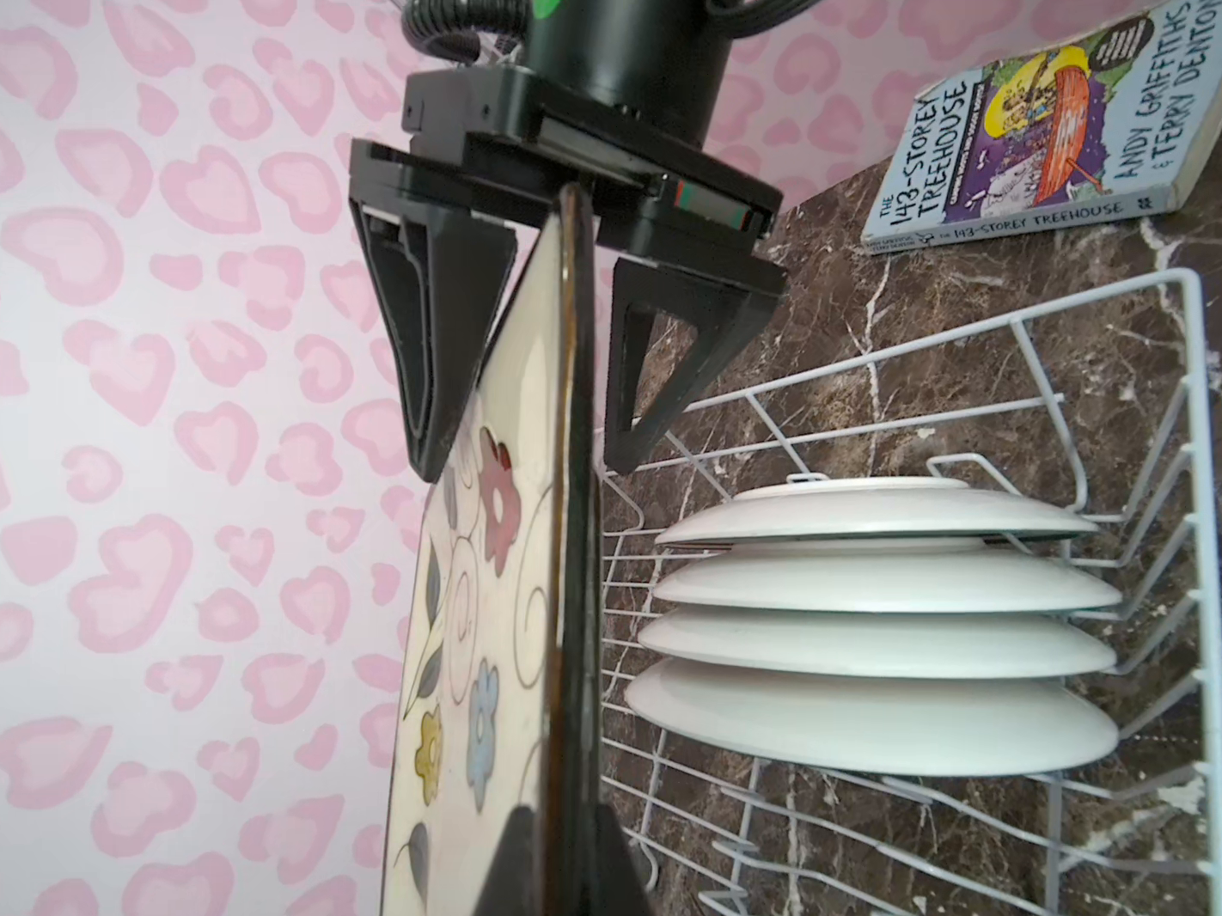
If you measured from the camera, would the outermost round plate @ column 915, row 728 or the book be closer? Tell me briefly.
Looks like the outermost round plate.
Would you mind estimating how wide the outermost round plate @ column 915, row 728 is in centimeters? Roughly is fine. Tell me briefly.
About 3 centimetres.
